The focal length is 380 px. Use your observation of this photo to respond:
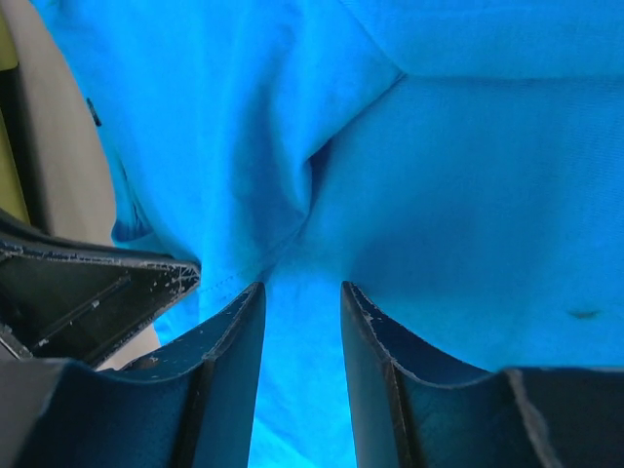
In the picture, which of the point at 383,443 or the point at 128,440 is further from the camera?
the point at 383,443

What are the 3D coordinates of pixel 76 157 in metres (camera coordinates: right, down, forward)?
(-0.173, -0.059, 0.278)

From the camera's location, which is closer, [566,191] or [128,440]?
[128,440]

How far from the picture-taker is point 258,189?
14.9cm

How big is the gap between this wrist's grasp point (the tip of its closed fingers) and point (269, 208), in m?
0.035

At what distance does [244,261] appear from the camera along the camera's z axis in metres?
0.171

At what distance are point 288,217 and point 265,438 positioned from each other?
161mm

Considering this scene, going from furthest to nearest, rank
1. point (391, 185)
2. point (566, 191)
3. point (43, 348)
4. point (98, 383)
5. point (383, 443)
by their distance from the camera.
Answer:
point (43, 348), point (391, 185), point (566, 191), point (383, 443), point (98, 383)

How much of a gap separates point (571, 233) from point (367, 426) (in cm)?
7.0

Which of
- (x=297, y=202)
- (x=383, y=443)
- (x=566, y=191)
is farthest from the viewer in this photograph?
(x=297, y=202)

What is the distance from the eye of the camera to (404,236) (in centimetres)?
12.7

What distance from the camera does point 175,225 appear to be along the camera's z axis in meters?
0.202

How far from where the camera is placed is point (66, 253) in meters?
0.173

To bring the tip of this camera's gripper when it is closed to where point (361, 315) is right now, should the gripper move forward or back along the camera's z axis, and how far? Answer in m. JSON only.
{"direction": "back", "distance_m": 0.042}

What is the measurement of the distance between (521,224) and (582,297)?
25 mm

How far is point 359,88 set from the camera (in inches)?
4.36

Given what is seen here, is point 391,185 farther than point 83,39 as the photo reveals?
No

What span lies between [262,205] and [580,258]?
0.349ft

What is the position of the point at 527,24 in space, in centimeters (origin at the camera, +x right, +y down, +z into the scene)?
(4.8, -4.7, 8.3)

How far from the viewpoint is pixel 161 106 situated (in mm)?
177

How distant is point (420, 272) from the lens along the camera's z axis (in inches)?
5.06

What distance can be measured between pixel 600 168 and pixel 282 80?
0.301 ft

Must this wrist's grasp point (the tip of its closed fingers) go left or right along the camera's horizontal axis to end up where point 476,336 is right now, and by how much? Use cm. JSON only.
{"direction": "right", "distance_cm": 5.7}

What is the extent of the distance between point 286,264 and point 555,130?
10.9 centimetres

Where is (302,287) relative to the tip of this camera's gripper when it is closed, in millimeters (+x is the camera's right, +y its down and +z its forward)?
(0, 2, 18)

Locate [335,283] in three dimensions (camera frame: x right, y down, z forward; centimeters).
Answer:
(1.0, 1.9, 15.5)

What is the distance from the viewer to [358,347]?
10.1cm
